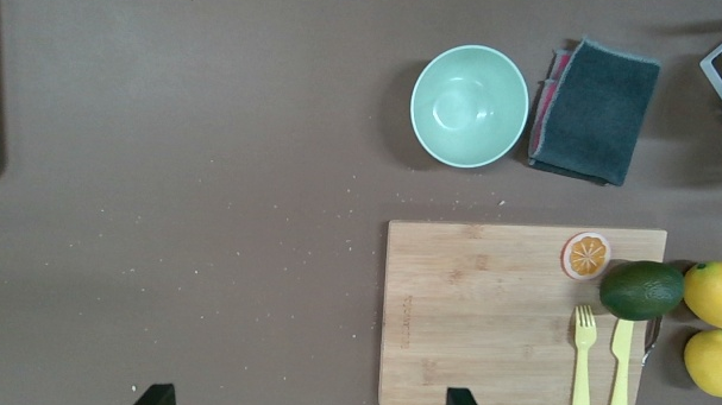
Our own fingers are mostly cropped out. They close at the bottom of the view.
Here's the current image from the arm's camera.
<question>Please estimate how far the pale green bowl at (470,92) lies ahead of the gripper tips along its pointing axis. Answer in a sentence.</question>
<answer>The remaining forward travel before the fingers are even with the pale green bowl at (470,92) is 347 millimeters.</answer>
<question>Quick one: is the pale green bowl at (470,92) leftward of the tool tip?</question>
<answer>Nope</answer>
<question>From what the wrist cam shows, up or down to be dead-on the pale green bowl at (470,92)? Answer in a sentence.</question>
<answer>To point right at the pale green bowl at (470,92), the image-frame shift for the gripper is up.</answer>
